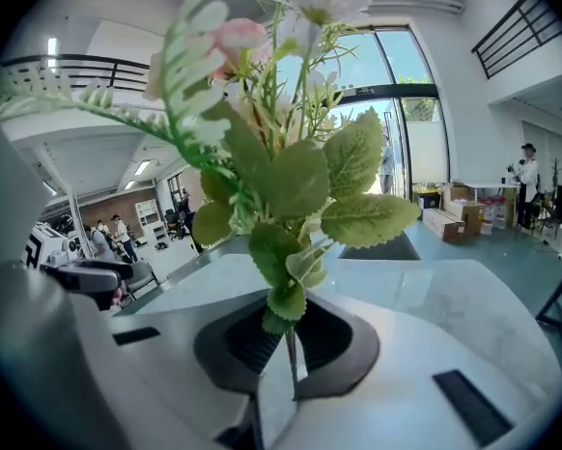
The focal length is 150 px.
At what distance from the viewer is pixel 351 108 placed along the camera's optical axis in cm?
231.0

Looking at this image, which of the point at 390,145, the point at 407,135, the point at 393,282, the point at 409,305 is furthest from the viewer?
the point at 390,145

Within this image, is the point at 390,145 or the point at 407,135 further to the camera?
the point at 390,145

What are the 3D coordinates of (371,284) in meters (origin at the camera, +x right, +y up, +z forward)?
(0.276, -0.188, 0.388)

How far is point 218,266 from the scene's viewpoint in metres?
0.700

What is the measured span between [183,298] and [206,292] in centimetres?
9.4

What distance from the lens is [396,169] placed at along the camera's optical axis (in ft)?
8.147

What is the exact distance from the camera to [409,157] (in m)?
2.066

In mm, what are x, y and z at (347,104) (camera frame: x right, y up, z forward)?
(1338, 2492, 2284)

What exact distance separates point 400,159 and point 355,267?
10.500 feet

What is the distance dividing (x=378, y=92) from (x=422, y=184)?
2.094 m

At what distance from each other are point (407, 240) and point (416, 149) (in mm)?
2936

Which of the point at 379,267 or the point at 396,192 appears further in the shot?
the point at 396,192

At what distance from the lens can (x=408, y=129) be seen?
6.247 ft

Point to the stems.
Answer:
(290, 346)

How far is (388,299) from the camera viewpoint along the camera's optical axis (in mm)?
314

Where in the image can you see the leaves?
[292,182]

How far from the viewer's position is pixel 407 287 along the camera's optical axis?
32.6 centimetres

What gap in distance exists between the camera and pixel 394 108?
190.3 centimetres
